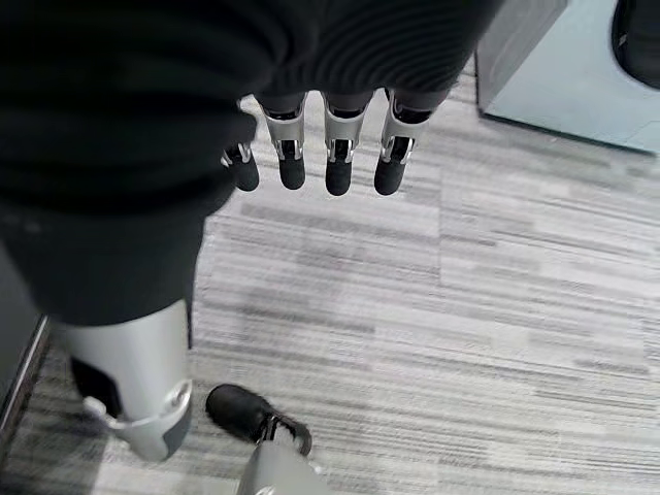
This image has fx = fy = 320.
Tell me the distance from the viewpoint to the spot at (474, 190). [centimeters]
74 centimeters
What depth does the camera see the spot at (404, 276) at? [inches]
26 inches
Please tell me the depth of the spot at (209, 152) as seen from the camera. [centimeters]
6 centimeters
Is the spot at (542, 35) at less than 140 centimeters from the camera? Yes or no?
Yes
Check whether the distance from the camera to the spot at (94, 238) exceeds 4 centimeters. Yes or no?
Yes
